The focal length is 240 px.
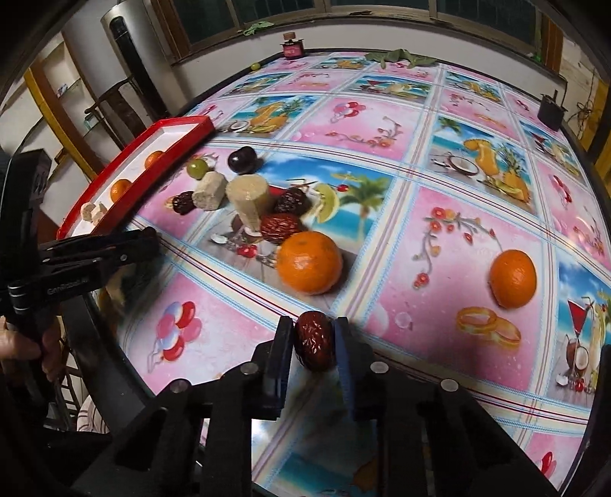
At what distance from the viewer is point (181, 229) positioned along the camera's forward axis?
0.641 feet

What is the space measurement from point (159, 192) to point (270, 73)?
42.1cm

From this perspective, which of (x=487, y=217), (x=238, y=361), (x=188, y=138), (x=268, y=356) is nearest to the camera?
(x=268, y=356)

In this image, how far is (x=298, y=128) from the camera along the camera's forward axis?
0.807 feet

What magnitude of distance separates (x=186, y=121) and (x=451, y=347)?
1.459 ft

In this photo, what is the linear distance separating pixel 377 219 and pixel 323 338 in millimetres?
96

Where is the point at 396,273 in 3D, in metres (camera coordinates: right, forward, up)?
(0.054, 0.143, -0.007)

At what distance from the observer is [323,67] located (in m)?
0.386

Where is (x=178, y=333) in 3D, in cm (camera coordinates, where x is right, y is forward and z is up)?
(-9.6, 14.3, -5.0)

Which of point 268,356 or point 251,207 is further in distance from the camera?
point 251,207

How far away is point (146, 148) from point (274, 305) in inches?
17.30

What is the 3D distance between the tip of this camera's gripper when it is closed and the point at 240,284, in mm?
61

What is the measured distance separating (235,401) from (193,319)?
10.5 cm

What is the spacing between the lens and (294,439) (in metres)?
0.102

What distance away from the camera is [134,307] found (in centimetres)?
16.0

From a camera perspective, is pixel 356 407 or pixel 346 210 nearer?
pixel 356 407

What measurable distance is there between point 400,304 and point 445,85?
1.416 ft

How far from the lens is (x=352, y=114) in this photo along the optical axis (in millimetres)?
247

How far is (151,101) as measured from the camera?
3.890ft

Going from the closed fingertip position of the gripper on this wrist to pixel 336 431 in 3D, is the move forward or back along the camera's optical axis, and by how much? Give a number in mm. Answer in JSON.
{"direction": "back", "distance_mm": 28}

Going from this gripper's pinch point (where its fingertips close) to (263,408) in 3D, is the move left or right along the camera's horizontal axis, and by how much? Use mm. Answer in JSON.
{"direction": "left", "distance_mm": 17}

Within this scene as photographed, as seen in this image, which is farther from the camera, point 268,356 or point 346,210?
point 346,210

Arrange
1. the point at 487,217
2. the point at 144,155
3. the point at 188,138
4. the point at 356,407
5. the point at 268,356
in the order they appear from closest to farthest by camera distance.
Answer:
the point at 356,407 → the point at 268,356 → the point at 487,217 → the point at 188,138 → the point at 144,155

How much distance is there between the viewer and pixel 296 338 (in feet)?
0.393

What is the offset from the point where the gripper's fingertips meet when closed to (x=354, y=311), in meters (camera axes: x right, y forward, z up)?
(0.024, 0.006, 0.008)

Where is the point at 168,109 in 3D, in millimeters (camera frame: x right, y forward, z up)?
(-1204, 1389, 1287)

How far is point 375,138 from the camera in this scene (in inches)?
8.45
